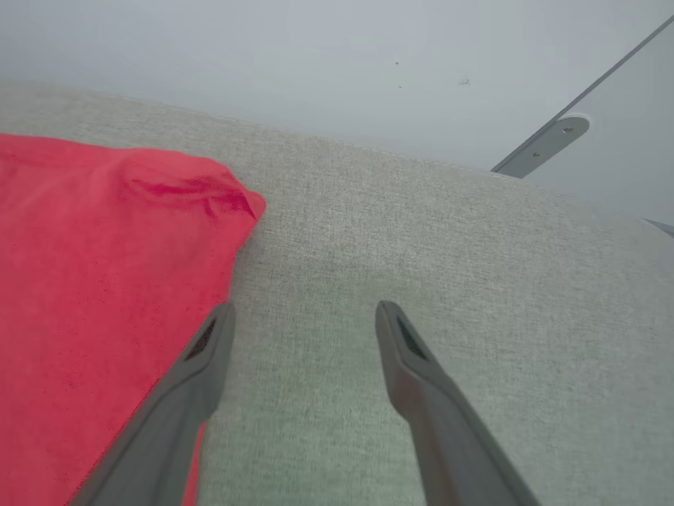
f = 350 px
Order the point at (607, 22) and the point at (148, 298) by distance to the camera: which is closest?
=> the point at (148, 298)
If I'm looking through this camera, how far away is the point at (121, 234)? Report lengths in centimetres.
=> 17 centimetres
I want to know how far the point at (16, 332) is from the camera. Report lengths in centimetres.
=> 14 centimetres
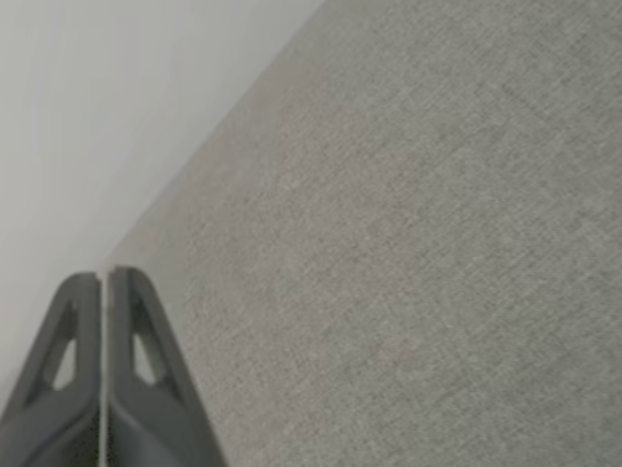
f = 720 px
Order the point at (396, 414) and the point at (126, 28) by distance to the camera: which is closest?
=> the point at (396, 414)
If I'm looking through this camera, how far away is the point at (402, 315)? Report lengths in centimetres.
=> 26 centimetres
I want to know how far the point at (590, 150) is from the camera. Report lengths in centimetres.
=> 24 centimetres
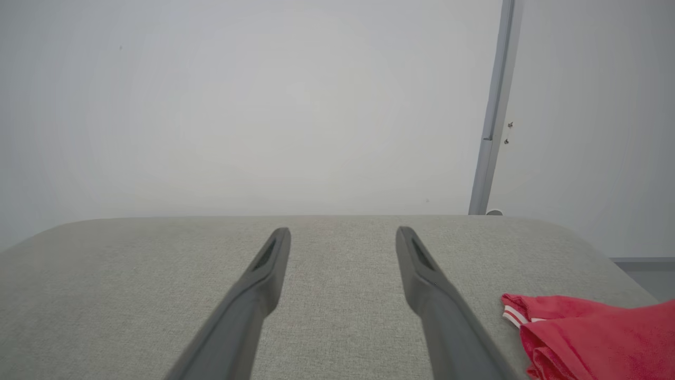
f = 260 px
If I'm looking through this camera, how far away is the point at (557, 133)? Report lengths in centimetres.
=> 61 centimetres
I want to know how far the point at (576, 118) is from the camera. Report lengths in centimetres.
=> 59 centimetres
